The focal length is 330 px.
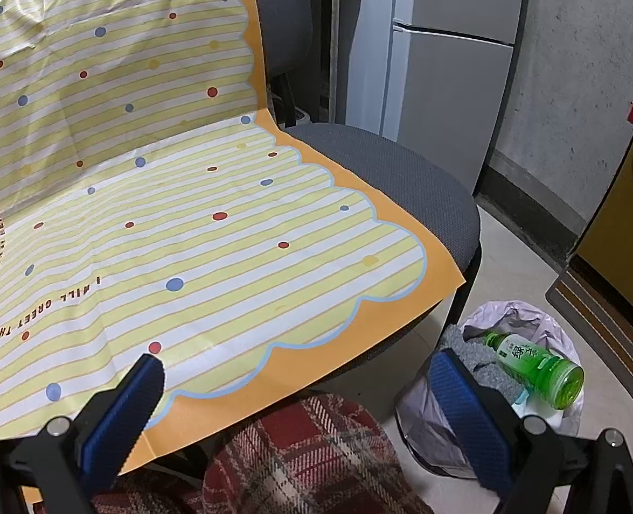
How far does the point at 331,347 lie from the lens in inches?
9.16

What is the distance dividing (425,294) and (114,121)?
42.6 cm

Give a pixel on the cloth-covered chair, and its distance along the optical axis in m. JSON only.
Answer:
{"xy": [404, 171], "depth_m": 0.384}

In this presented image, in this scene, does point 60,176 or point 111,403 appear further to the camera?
point 60,176

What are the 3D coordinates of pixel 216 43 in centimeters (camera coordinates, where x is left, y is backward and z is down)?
(13.5, -38.1, -30.2)

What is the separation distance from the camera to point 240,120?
46.7cm

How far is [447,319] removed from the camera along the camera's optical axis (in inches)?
18.63

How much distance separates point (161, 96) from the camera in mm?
379

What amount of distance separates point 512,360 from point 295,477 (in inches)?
15.06

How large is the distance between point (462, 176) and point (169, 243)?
37.38 inches

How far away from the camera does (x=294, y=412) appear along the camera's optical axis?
0.224 meters

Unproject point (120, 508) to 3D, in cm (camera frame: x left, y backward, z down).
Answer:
(14.6, -16.5, 19.3)

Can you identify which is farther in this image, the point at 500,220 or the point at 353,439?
the point at 500,220

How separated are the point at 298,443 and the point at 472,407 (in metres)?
0.162

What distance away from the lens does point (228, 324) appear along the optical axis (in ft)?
0.752

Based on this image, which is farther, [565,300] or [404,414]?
[565,300]

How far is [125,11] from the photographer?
0.287 metres

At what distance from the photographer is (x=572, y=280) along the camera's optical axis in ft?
2.869
